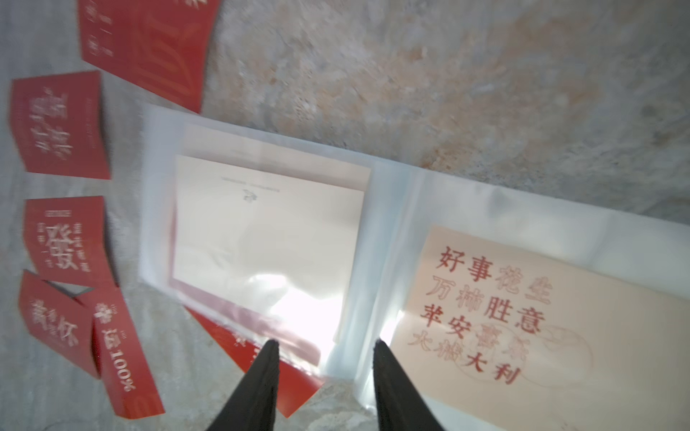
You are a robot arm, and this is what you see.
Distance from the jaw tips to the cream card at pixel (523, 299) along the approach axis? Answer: 3.4 cm.
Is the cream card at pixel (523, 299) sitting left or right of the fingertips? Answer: Right.
